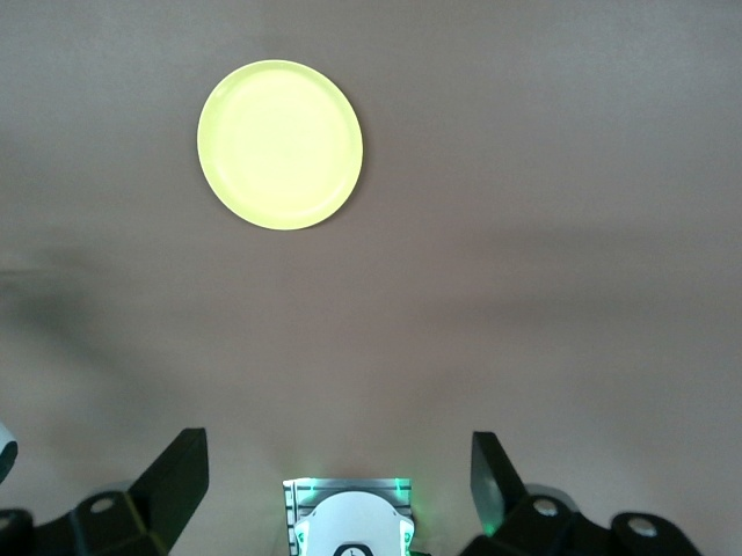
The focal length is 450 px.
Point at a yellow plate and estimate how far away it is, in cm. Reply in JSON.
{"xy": [279, 130], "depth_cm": 50.7}
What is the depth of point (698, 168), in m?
0.529
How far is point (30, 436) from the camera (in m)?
0.634
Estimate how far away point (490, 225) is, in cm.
54.8
